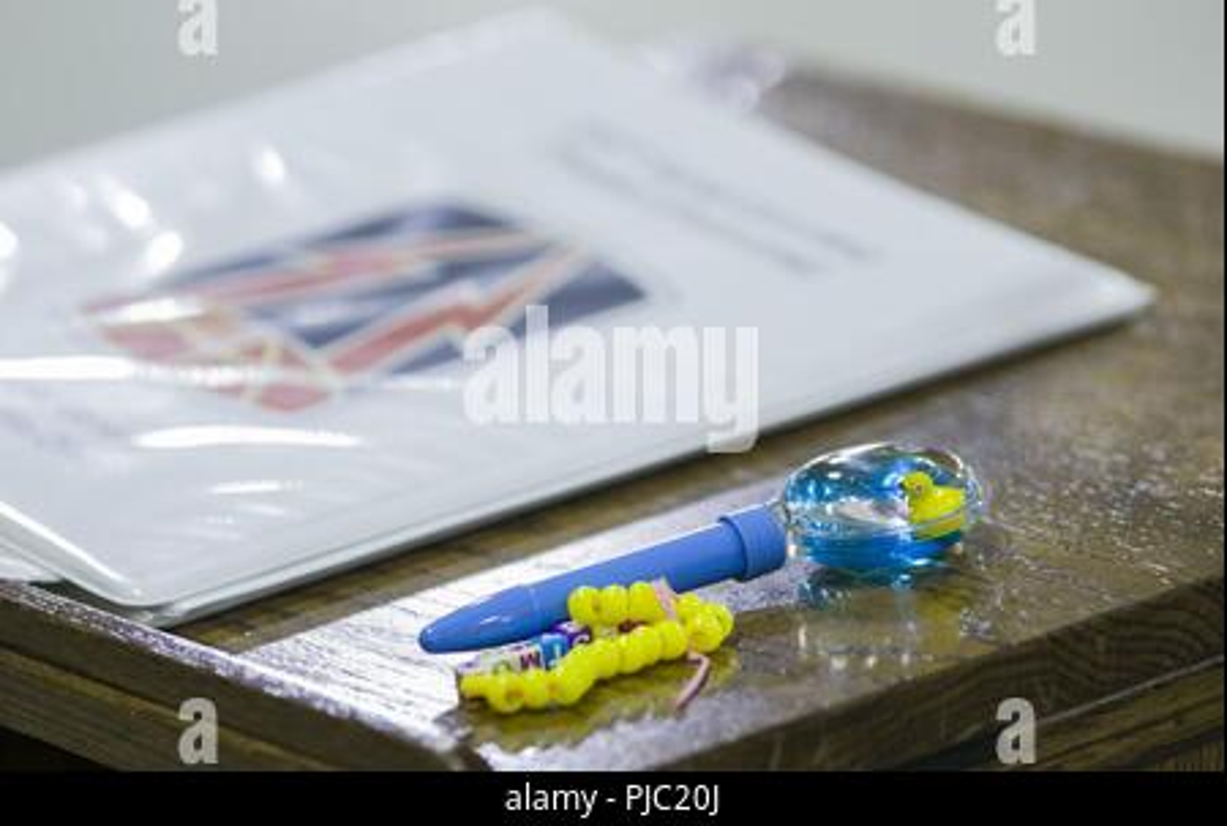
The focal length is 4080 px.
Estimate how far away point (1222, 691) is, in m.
0.882
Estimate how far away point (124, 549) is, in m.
0.869
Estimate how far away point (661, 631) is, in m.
0.823
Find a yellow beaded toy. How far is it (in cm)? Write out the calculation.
Pixel: (609, 647)
Endpoints: (467, 699), (723, 606)
Size in pixels = sqrt((723 - 467)^2 + (699 - 606)^2) = 272 px
True size: about 5.5 cm
Distance = focal length * true size / size in pixels = 4080 * 5.5 / 272 = 82.5 cm
